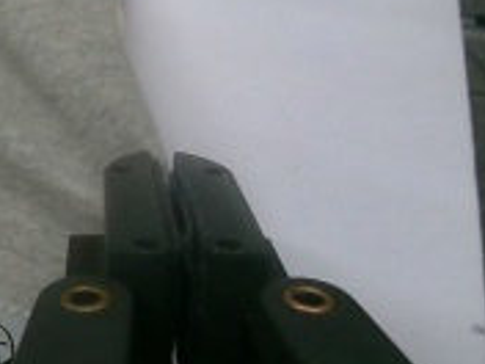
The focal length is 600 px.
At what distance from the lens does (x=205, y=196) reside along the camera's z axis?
9.6 centimetres

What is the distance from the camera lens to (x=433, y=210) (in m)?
0.156

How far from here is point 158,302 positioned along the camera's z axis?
0.080 meters

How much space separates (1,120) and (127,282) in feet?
0.294

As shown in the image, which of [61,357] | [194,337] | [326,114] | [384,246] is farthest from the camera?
[326,114]

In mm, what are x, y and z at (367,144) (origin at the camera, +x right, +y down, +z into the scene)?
(32, -10, 168)

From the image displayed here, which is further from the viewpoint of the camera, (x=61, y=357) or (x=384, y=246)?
(x=384, y=246)

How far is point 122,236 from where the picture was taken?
8.2 centimetres

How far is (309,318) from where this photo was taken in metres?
0.073

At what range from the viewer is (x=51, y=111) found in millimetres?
153

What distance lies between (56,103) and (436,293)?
0.101 metres

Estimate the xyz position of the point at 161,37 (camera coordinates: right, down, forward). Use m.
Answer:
(-0.026, -0.046, 0.190)

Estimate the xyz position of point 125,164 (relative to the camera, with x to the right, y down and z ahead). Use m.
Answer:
(-0.022, -0.003, 0.111)

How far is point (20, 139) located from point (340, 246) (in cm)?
8.2

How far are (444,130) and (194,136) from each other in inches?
2.61

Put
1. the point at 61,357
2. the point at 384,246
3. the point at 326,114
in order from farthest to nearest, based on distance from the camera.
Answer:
the point at 326,114 → the point at 384,246 → the point at 61,357

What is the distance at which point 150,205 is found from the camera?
0.302 feet

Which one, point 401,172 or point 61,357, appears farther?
point 401,172

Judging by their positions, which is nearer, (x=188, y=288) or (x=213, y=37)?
(x=188, y=288)

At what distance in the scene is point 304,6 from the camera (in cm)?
20.6

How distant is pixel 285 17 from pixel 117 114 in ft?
0.253

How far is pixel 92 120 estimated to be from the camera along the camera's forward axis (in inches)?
5.82

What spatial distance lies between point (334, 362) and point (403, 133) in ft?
0.379
